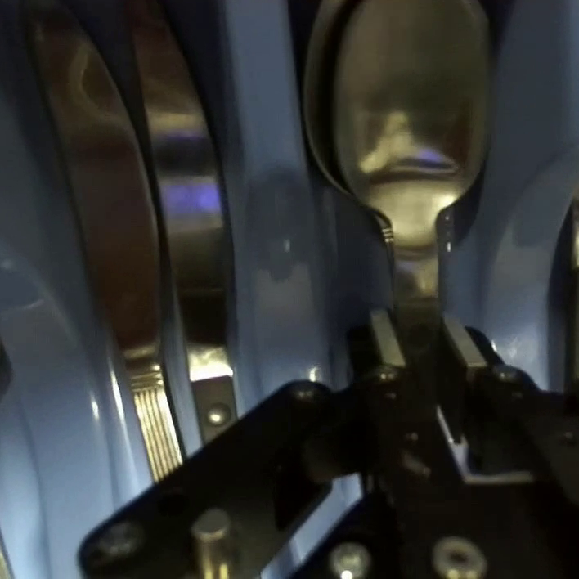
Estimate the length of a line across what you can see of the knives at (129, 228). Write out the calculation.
Physical size ~ 2.0 cm
Edge pixels: (82, 241), (157, 222)
Apparent size = sqrt((157 - 82)**2 + (241 - 222)**2) = 77 px
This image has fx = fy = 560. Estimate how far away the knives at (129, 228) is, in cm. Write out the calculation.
Depth = focal length * physical size / apparent size = 560 * 2.0 / 77 = 14.5 cm
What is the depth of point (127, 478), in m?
0.166
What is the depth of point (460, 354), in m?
0.138
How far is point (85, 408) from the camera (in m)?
0.160
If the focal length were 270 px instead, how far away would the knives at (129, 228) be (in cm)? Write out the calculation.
Depth = focal length * physical size / apparent size = 270 * 2.0 / 77 = 7.0 cm
